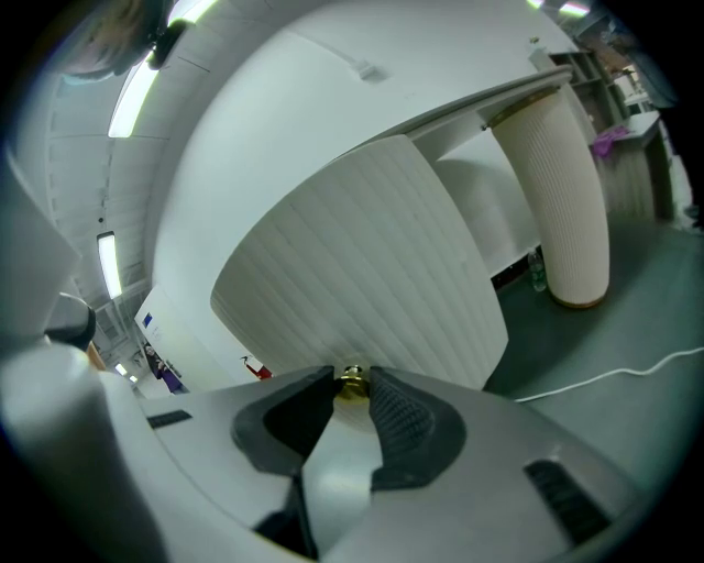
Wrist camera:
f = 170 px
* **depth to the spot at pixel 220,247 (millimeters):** 1012
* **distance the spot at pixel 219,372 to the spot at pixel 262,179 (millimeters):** 2734
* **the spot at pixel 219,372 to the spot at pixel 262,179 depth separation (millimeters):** 1177
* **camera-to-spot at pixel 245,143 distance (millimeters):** 694
